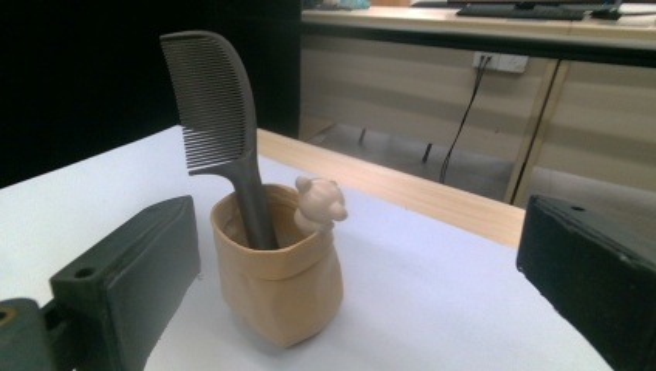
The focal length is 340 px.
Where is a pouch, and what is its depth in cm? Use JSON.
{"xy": [280, 291], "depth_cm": 18.9}
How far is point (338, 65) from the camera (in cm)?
157.6
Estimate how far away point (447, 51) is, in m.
1.270
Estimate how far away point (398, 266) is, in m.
0.273
